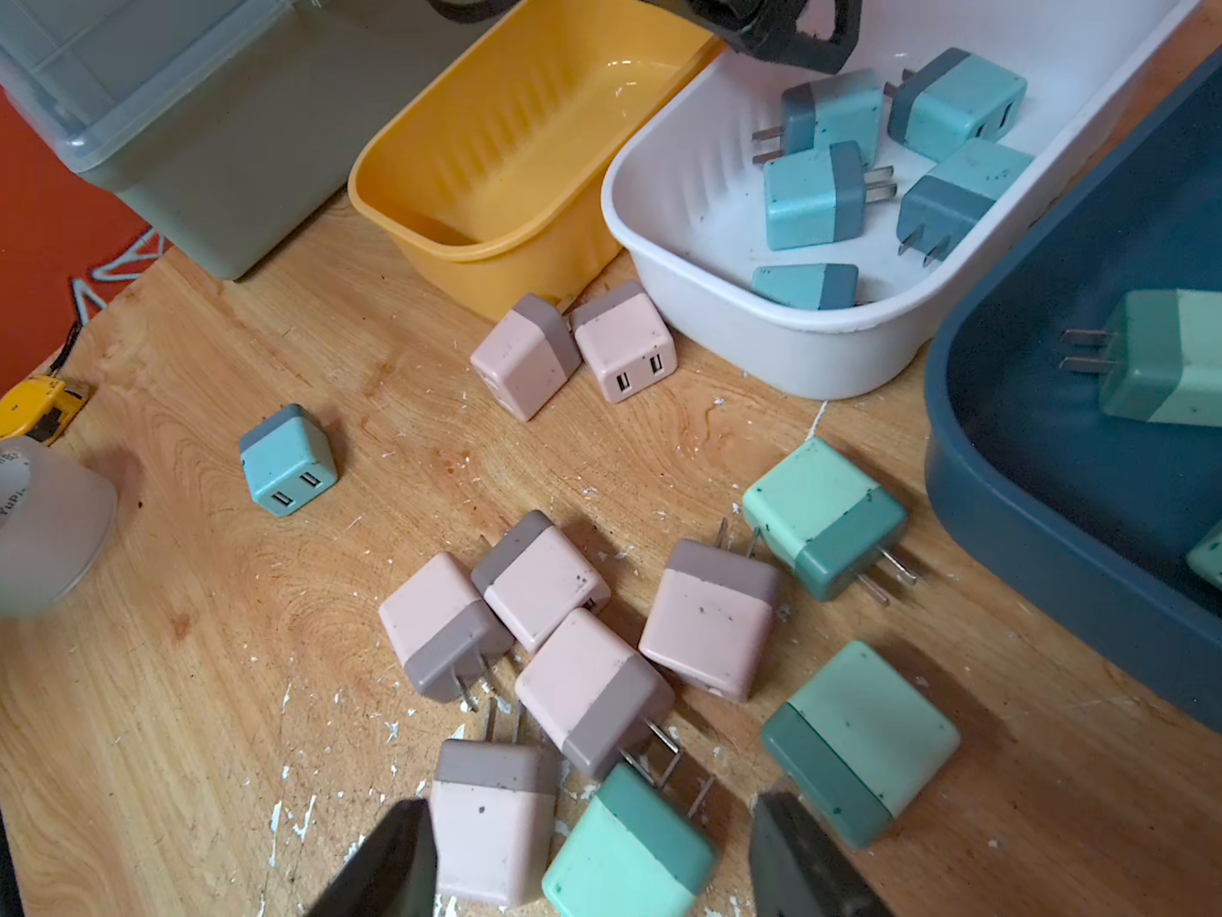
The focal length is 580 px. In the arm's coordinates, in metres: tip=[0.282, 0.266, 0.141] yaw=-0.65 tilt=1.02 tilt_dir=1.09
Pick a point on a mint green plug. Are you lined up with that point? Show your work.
Mint green plug: pixel (628, 873)
Going straight down, the gripper lands at: (680, 846)
Error right in the picture ≈ -0.017 m
Error up in the picture ≈ -0.007 m
Picture right, in the arm's axes = (cos(yaw), sin(yaw)) = (cos(-0.65), sin(-0.65)) = (0.796, -0.605)
Picture up, in the arm's axes = (-sin(yaw), cos(yaw)) = (0.605, 0.796)
Move = error right × picture right + error up × picture up = -0.017 × (0.796, -0.605) + (-0.007) × (0.605, 0.796) = (-0.018, 0.005) m
Target = tip + move = (0.282, 0.266) + (-0.018, 0.005) = (0.264, 0.271) m
Length of the move = √((-0.018)² + 0.005²) = 0.019 m
Lined up (within 0.02 m)? 0.019 < 0.02, so yes
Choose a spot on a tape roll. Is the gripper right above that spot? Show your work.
Tape roll: pixel (14, 531)
Going straight down, the gripper lands at: (680, 846)
Error right in the picture ≈ -0.366 m
Error up in the picture ≈ 0.143 m
Picture right, in the arm's axes = (cos(yaw), sin(yaw)) = (cos(-0.65), sin(-0.65)) = (0.796, -0.605)
Picture up, in the arm's axes = (-sin(yaw), cos(yaw)) = (0.605, 0.796)
Move = error right × picture right + error up × picture up = -0.366 × (0.796, -0.605) + 0.143 × (0.605, 0.796) = (-0.205, 0.335) m
Target = tip + move = (0.282, 0.266) + (-0.205, 0.335) = (0.077, 0.601) m
Length of the move = √((-0.205)² + 0.335²) = 0.393 m
Lined up (within 0.02 m)? 0.393 ≥ 0.02, so no
